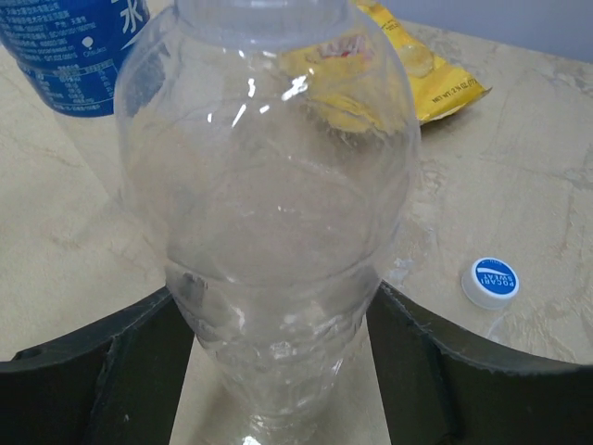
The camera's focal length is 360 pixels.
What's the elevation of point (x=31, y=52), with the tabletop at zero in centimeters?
Roughly 12.7 centimeters
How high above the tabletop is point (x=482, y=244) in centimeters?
Roughly 0.0 centimeters
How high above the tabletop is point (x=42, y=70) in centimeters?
Roughly 11.9 centimeters
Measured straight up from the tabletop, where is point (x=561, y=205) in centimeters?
Roughly 0.0 centimeters
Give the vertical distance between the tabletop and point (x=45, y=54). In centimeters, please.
Roughly 12.6 centimeters
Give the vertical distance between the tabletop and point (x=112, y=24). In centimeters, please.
Roughly 13.3 centimeters
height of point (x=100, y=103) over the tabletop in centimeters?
Roughly 10.2 centimeters
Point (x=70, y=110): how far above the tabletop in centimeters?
Roughly 9.9 centimeters
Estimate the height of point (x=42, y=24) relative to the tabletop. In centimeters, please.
Roughly 13.8 centimeters
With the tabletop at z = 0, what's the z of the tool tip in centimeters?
Roughly 7.2 centimeters
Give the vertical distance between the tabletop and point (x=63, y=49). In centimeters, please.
Roughly 12.8 centimeters
